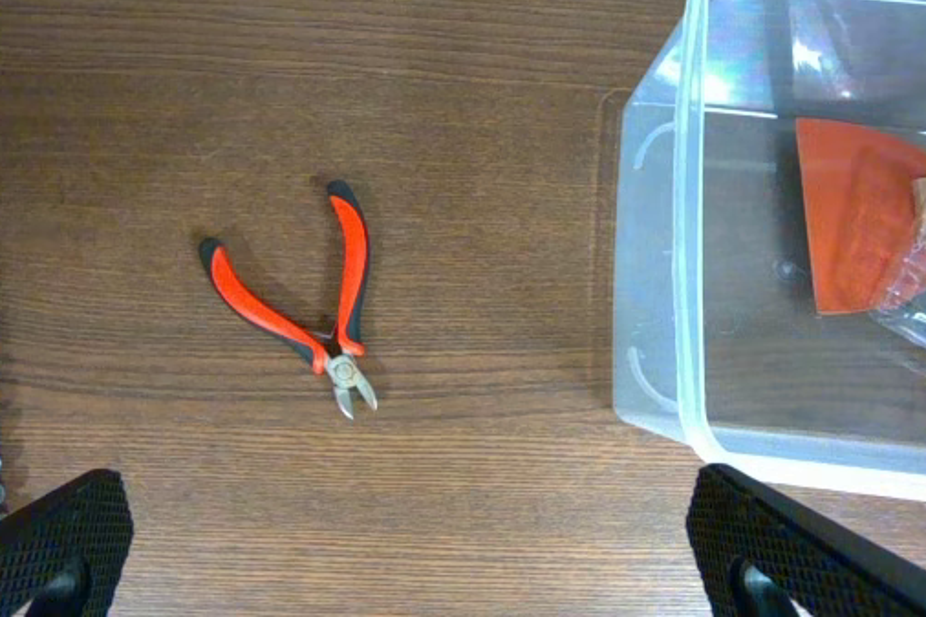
Report fingertip-to-orange scraper seen at (x=864, y=167) range.
=> 324 millimeters from the fingertips.
Exercise: find the lateral displacement from the fingertips to the container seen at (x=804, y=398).
=> 187 millimeters right or so.
what's the side-to-side gap from the fingers to the orange pliers
=> About 37 millimeters left.
